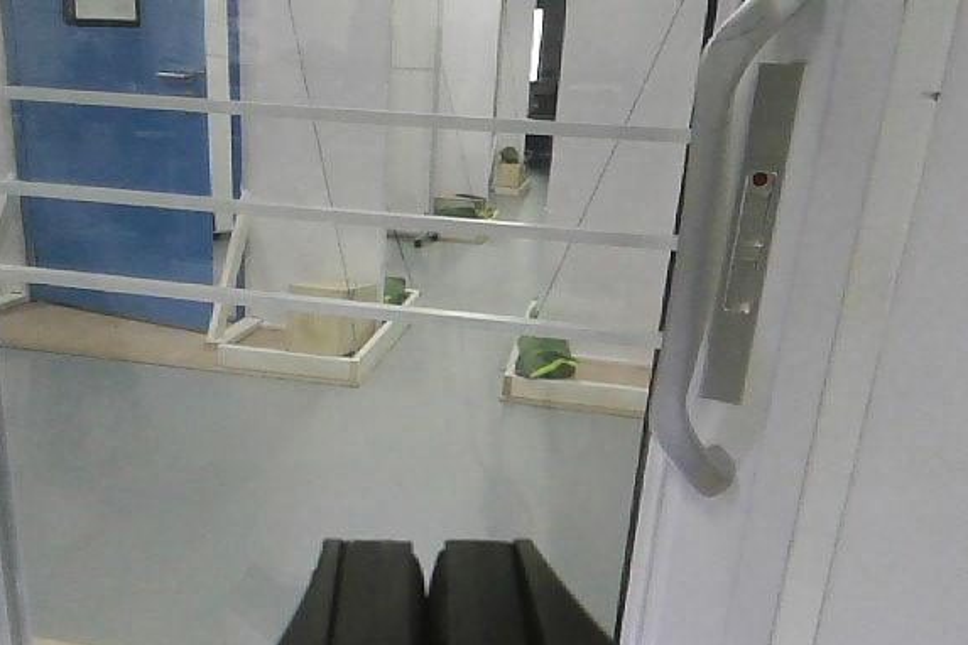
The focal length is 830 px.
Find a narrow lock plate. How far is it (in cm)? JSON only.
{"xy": [742, 237], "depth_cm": 53.1}
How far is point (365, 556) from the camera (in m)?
0.11
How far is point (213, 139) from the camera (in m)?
0.60
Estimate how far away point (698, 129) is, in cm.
48.1
